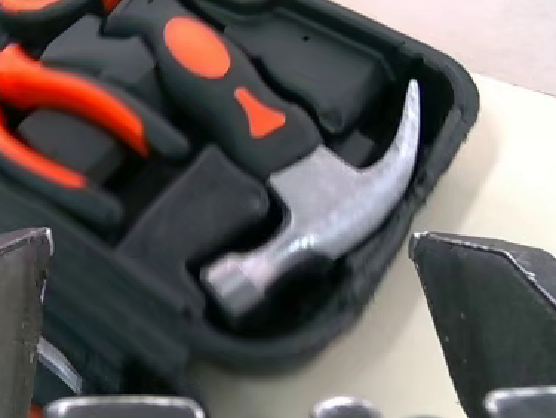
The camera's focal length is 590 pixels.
Guess how far the surface at (270, 233) is from the lens. In metres, please.
0.194 meters
Guess how far the surface at (248, 229) is from the lens. In metres, please.
0.191 meters
Guess how far the surface at (31, 239) is from the lens. In metres, please.
0.091 meters
Guess how far the surface at (371, 211) is from the lens. In metres, please.
0.195 meters
Guess how far the surface at (258, 397) is from the lens. In metres, please.
0.175 meters
Guess how far the surface at (404, 229) is from the lens. In metres, please.
0.198 meters
